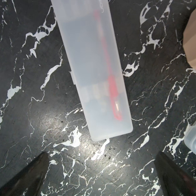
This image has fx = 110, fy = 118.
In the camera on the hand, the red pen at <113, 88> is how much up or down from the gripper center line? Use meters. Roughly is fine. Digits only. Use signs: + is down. -0.03
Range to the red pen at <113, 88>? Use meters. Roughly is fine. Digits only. 0.16
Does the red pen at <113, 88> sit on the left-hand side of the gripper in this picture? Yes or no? no
